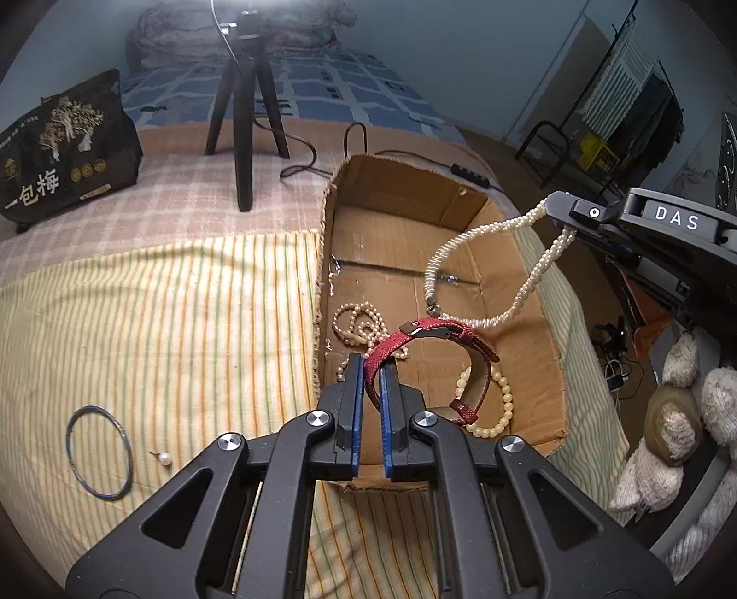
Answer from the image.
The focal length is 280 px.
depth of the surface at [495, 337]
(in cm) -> 24.1 cm
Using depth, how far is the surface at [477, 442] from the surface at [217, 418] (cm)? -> 15.6 cm
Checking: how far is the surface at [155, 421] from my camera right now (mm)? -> 132 mm
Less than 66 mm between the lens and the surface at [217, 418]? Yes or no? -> No
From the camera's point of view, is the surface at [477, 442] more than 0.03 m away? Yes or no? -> Yes
